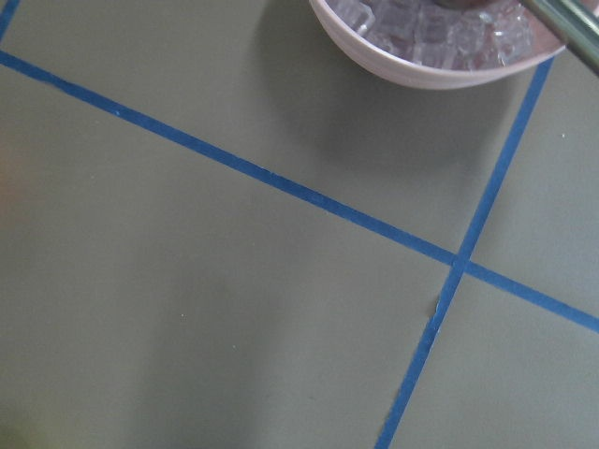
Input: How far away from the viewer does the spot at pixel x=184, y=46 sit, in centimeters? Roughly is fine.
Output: about 34 cm
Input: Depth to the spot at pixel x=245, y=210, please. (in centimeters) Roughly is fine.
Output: about 33 cm
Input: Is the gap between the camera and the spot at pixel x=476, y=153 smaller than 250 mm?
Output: no
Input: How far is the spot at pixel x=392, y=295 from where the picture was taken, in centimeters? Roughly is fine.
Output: about 33 cm
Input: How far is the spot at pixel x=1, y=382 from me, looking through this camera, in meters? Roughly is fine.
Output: about 0.32 m
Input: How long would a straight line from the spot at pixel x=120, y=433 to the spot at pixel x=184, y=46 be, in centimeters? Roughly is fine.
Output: about 30 cm
